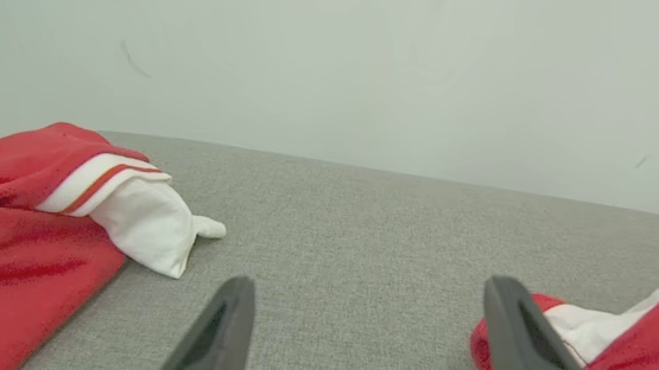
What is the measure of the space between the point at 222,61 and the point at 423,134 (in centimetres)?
22.1

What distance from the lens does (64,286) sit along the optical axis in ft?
0.799

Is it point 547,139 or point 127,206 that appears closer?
point 127,206

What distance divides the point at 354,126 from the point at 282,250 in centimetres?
32.8

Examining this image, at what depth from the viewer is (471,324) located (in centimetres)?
26.9

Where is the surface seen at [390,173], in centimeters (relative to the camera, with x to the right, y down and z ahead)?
(4.6, -0.8, 44.4)

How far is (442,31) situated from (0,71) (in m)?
0.460

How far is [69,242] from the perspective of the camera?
0.252 meters

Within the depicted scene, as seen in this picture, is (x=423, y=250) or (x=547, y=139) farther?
(x=547, y=139)

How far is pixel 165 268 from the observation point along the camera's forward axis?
0.909 ft

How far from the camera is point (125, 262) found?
11.24 inches

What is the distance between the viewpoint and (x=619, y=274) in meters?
0.330

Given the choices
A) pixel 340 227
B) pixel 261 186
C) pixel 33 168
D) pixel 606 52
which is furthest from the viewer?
pixel 606 52

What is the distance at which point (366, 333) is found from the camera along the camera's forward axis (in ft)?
0.837

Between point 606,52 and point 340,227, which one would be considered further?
point 606,52

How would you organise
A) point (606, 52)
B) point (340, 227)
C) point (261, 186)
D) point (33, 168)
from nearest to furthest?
point (33, 168) → point (340, 227) → point (261, 186) → point (606, 52)

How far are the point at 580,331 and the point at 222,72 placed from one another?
0.491 metres

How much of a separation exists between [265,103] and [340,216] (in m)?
0.290

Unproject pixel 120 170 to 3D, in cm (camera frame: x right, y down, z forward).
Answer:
(-9.1, -0.6, 25.7)

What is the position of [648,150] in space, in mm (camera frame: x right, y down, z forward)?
(344, -38, 609)

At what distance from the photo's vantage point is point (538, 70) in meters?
0.586

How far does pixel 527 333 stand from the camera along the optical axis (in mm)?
86

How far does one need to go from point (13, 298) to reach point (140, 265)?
6.6cm
